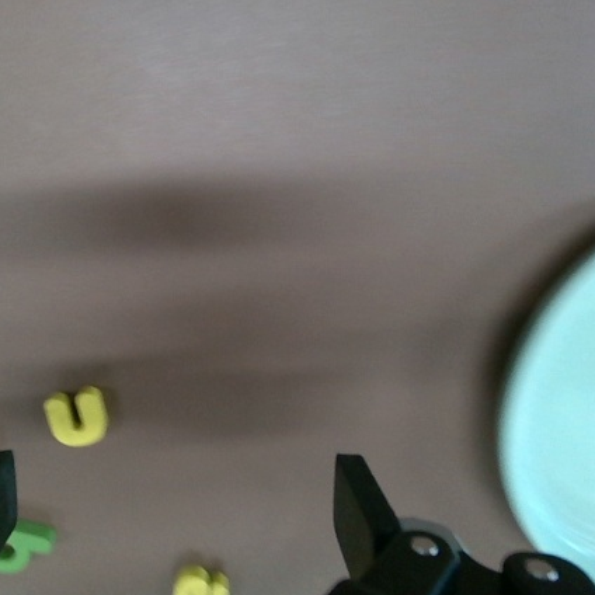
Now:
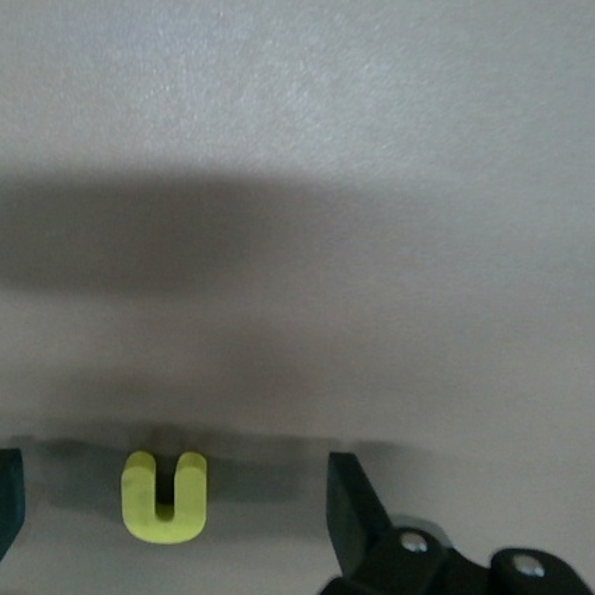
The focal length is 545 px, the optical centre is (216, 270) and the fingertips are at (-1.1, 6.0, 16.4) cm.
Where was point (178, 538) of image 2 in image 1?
[91, 440]
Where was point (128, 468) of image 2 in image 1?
[49, 402]
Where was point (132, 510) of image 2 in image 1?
[57, 427]
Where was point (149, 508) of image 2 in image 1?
[67, 424]
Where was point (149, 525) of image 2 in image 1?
[70, 434]
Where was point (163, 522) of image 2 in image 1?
[79, 431]
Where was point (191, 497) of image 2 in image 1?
[92, 413]
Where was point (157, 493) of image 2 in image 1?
[71, 414]
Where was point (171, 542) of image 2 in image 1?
[86, 444]
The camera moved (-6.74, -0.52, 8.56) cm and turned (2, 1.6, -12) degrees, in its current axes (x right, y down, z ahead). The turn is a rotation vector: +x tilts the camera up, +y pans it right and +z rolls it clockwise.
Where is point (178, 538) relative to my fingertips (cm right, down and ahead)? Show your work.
Match in image 1: (91, 440)
Lens distortion: small
With the camera's turn undone = (91, 440) rotated by (-2, -1.6, 12) degrees = (38, 430)
Disparity in x = 38 - 178 = -140 px
Pixels from centre = 38 - 216 = -178 px
Depth = (focal length * move right - pixels from centre * move ahead) / disparity = (545 * (-6.74) - (-178) * 8.56) / (-140) = (-3673.3 - (-1523.68)) / (-140) = -2149.62 / (-140) = 15.4 cm
Right of the camera = (x - centre x) * depth / focal length = (178 - 216) * 15.4 / 545 = -1.1 cm
Down from the camera = (y - centre y) * depth / focal length = (538 - 270) * 15.4 / 545 = 7.6 cm
From the fingertips = (right, down, depth) - fingertips = (-1.1, 7.6, 15.4) - (-1.1, 6.0, 16.4) = (0.0, 1.6, -1.0) cm
Between the fingers? maybe
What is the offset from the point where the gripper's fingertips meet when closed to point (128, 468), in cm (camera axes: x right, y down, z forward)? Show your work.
Match in image 1: (49, 402)
Lens distortion: small
With the camera's turn undone = (49, 402) rotated by (-2, -1.6, 12) degrees = (5, 384)
Disparity in x = 5 - 128 = -123 px
Pixels from centre = 5 - 216 = -211 px
Depth = (focal length * move right - pixels from centre * move ahead) / disparity = (545 * (-6.74) - (-211) * 8.56) / (-123) = (-3673.3 - (-1806.16)) / (-123) = -1867.14 / (-123) = 15.2 cm
Right of the camera = (x - centre x) * depth / focal length = (128 - 216) * 15.2 / 545 = -2.5 cm
Down from the camera = (y - centre y) * depth / focal length = (468 - 270) * 15.2 / 545 = 5.5 cm
From the fingertips = (right, down, depth) - fingertips = (-2.5, 5.5, 15.2) - (-1.1, 6.0, 16.4) = (-1.4, -0.5, -1.2) cm
Between the fingers? yes
